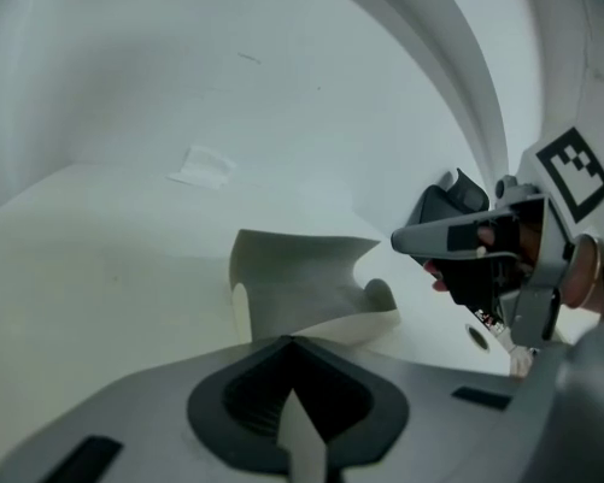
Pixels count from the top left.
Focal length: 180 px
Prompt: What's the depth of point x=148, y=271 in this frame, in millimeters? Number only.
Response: 133

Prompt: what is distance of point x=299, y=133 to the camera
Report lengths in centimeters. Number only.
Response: 41.4

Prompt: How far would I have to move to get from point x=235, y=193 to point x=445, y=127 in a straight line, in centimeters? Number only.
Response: 88.5

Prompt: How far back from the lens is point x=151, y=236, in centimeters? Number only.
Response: 16.8

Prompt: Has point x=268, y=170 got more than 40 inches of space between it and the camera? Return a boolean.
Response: False

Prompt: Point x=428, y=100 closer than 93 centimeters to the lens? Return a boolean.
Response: True

